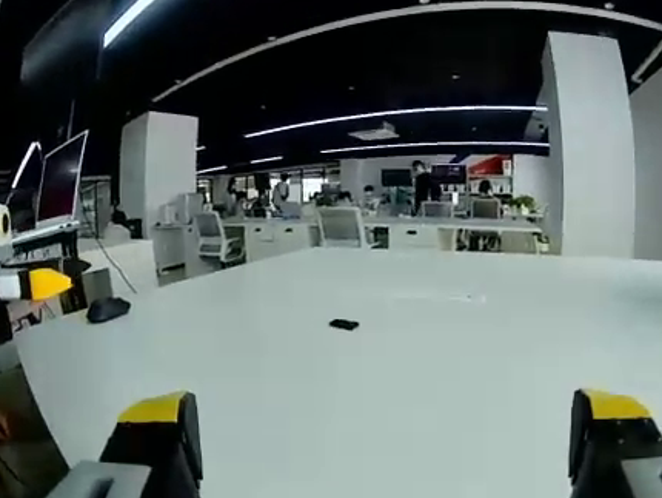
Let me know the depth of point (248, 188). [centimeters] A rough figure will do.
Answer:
568 centimeters
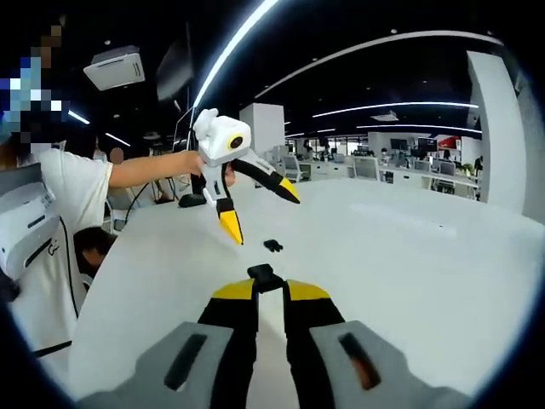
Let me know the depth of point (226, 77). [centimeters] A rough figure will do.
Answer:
323 centimeters
